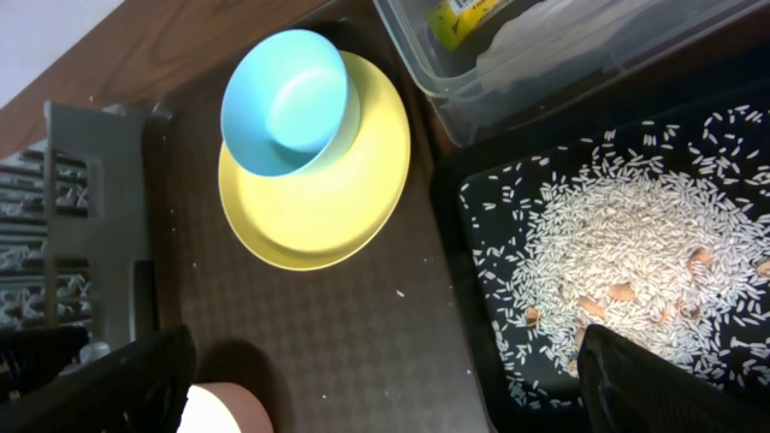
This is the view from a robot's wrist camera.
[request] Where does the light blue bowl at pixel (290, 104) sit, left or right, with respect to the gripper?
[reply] Left for the light blue bowl at pixel (290, 104).
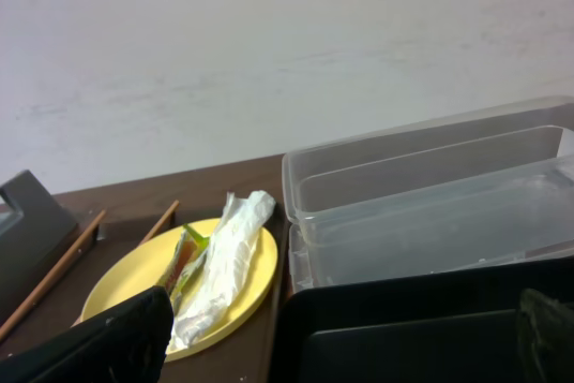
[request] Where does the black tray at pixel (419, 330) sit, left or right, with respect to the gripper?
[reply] Right for the black tray at pixel (419, 330).
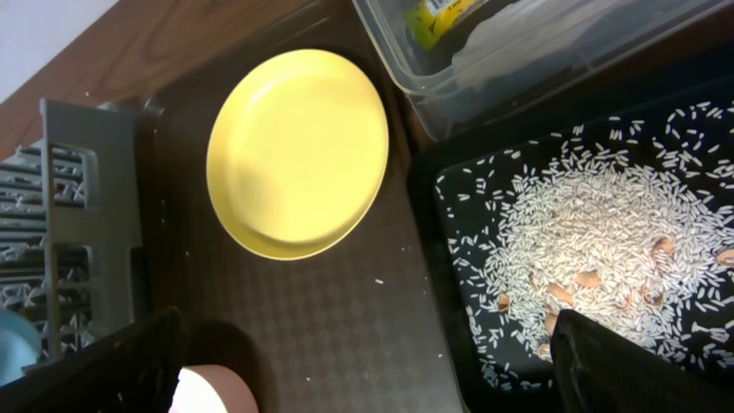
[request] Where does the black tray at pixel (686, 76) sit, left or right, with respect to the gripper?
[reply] Right for the black tray at pixel (686, 76).
